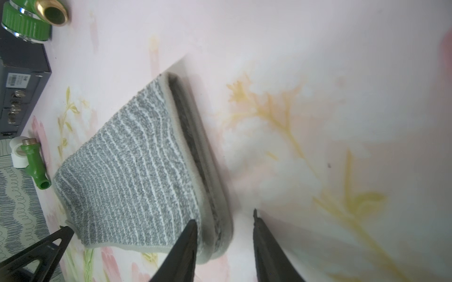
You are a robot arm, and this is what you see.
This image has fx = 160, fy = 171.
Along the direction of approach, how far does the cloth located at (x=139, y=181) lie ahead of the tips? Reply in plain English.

Roughly 5 cm.

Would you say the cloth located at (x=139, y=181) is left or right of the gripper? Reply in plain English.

For the cloth located at (x=139, y=181), it's left.

